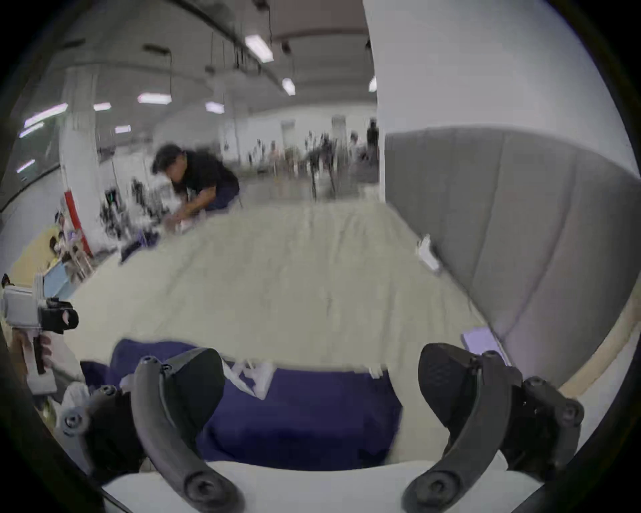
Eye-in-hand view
- Which is farther from the spot the photo was taken from, the spot at pixel 322,276 or the spot at pixel 448,332?
= spot at pixel 322,276
- What is the true 3D distance from the spot at pixel 448,332 to the spot at pixel 481,235 (centimetres)? Just the number.
= 22.3
- Could you estimate how far the spot at pixel 312,205 is from the camera (centimetres)? Just the number.
= 104.4
- If you measured straight from the spot at pixel 374,196 to the spot at pixel 368,306 with a ruler, what would you get (centimetres)? Just the number.
= 271.4
- Is the spot at pixel 374,196 more distant from the camera than 190 centimetres? Yes or no?
= Yes
